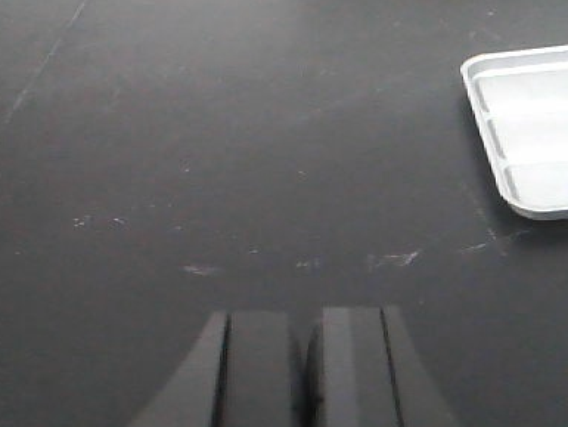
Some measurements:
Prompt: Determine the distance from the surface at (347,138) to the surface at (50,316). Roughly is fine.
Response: roughly 179mm

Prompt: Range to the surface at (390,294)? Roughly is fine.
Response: roughly 309mm

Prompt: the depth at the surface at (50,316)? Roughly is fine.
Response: roughly 331mm

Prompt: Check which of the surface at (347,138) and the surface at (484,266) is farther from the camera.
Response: the surface at (347,138)

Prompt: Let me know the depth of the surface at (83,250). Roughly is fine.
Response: roughly 363mm

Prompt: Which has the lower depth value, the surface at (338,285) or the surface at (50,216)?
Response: the surface at (338,285)

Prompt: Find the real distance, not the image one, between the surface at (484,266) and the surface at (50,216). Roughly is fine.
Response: roughly 223mm

